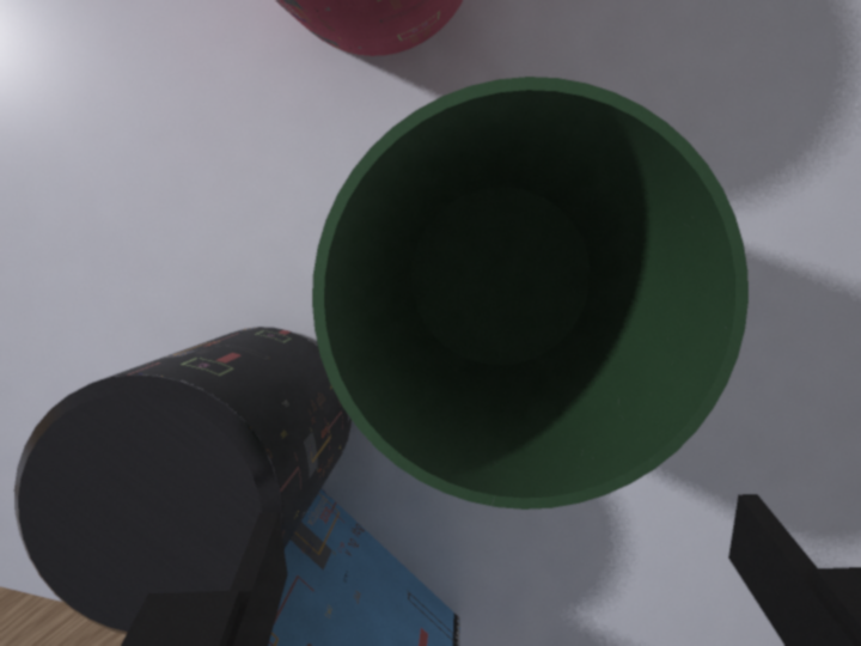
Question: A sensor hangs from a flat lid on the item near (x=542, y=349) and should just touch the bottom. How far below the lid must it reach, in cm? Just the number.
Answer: 11.6

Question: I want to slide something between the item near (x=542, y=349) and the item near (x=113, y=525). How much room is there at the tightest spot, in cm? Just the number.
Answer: 2.9

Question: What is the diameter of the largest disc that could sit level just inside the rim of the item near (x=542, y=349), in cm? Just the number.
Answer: 9.1

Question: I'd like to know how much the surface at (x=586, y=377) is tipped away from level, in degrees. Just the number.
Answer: 84

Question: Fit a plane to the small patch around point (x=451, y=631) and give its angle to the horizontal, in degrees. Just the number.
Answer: 90

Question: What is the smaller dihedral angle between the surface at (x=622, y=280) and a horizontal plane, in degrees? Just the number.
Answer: 83

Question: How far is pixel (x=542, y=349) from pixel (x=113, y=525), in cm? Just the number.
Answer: 16.4

